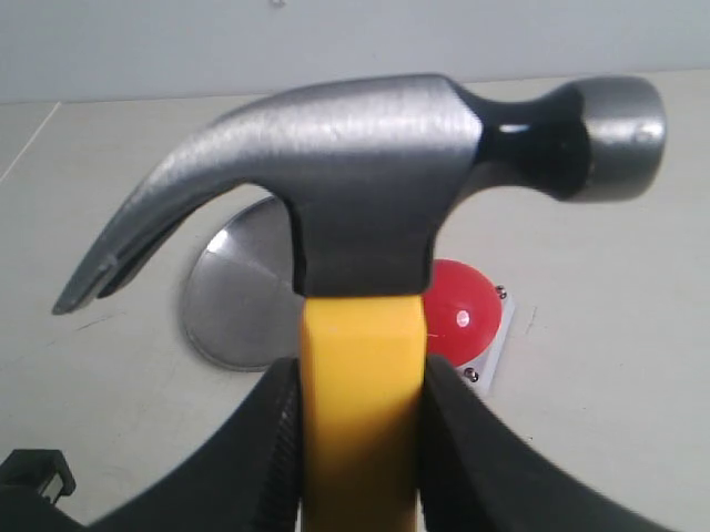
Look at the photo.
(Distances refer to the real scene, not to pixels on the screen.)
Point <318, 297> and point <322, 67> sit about 644 millimeters from each other.
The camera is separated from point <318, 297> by 95 millimeters.
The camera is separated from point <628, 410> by 380 millimeters.
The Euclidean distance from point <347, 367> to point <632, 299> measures 394 millimeters.
